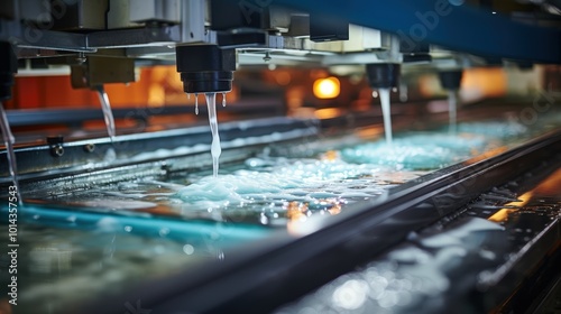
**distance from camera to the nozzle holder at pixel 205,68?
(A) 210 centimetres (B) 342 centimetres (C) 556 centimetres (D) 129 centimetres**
D

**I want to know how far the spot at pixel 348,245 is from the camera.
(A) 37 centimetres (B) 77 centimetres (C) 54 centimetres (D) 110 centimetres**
D

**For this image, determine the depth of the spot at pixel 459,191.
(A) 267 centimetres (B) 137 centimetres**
B

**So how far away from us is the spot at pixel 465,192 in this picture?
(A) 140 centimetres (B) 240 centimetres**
A

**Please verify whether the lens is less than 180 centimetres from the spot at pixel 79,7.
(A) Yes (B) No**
A

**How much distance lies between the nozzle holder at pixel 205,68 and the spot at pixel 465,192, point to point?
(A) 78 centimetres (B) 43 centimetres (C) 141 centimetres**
B

